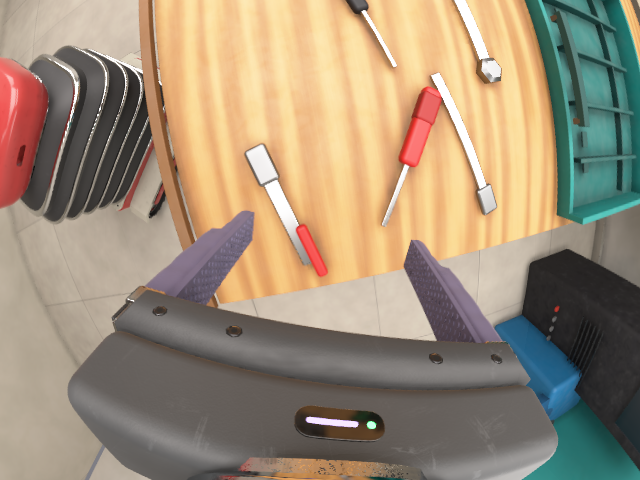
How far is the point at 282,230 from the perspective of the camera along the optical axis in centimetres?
42.0

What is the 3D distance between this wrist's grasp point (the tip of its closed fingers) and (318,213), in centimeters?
21.1

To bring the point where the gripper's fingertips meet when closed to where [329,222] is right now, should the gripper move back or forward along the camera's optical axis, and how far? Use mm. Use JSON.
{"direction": "forward", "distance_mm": 212}

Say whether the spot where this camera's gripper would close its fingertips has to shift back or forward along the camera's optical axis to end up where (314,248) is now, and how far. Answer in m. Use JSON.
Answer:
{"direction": "forward", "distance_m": 0.203}

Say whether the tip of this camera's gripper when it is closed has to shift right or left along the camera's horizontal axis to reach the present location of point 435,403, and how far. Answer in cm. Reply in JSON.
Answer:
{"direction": "right", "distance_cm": 1.9}

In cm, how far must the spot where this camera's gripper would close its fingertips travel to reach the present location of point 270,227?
22.7

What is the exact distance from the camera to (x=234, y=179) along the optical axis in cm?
39.2

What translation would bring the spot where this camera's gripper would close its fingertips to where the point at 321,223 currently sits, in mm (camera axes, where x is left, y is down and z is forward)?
(6, -25, 212)

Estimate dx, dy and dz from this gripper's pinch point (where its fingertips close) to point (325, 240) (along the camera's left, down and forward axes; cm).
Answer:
(0.0, 0.1, 22.0)

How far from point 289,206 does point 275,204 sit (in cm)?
2.1

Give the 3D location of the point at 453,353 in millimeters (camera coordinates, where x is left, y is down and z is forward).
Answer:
(-41, 35, 73)

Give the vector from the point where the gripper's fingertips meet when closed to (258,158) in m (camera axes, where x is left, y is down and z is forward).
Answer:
(0.096, -0.116, 0.163)

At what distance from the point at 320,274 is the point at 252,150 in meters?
0.213

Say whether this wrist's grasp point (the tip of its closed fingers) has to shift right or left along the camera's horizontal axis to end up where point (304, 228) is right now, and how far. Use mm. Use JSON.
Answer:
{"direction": "left", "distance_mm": 31}

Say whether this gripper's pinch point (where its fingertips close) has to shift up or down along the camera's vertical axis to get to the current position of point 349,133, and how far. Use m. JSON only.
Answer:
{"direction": "up", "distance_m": 0.156}

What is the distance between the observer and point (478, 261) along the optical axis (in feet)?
4.248

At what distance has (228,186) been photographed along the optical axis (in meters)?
0.395

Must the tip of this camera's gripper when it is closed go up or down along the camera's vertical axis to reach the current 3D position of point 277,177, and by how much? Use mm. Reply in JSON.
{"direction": "up", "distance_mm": 90}

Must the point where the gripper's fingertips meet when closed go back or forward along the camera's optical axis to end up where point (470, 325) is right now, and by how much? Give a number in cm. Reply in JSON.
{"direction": "back", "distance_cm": 10.2}

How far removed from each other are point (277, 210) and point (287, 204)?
0.017 meters
